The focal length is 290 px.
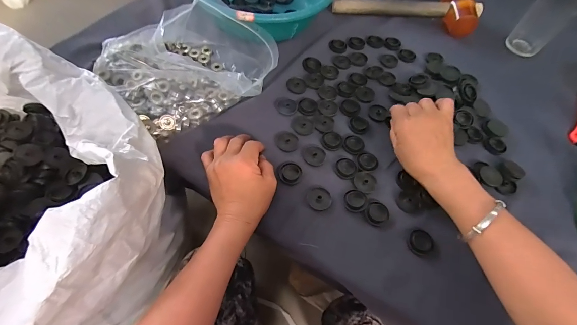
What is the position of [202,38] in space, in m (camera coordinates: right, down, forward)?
(-0.157, -0.226, 0.520)

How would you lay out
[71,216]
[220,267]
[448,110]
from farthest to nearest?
1. [448,110]
2. [220,267]
3. [71,216]

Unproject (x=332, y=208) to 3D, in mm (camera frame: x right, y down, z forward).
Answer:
(60, 63, 387)

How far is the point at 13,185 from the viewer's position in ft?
1.34

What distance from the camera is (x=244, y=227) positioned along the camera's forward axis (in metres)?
0.34

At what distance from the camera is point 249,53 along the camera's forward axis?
0.51 meters

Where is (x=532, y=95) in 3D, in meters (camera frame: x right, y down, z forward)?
(0.449, -0.123, 0.524)

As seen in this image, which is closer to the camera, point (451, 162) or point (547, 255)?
point (547, 255)

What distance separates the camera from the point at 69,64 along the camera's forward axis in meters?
0.36

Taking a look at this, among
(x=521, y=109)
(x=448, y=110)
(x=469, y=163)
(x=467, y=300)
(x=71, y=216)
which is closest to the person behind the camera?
(x=71, y=216)

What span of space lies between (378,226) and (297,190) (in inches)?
4.62

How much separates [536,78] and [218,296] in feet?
2.21

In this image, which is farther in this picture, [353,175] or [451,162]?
[353,175]

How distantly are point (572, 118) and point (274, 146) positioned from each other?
0.53 metres

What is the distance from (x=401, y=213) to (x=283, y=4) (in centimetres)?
49.4

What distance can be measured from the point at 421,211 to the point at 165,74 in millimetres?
433

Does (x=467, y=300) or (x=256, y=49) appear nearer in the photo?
(x=467, y=300)

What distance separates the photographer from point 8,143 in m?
0.44

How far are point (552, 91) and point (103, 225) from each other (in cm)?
74.1

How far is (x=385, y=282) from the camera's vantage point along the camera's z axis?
1.135ft

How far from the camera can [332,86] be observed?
0.50m

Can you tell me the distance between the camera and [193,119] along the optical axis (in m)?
0.42

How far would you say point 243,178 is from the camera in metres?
0.34
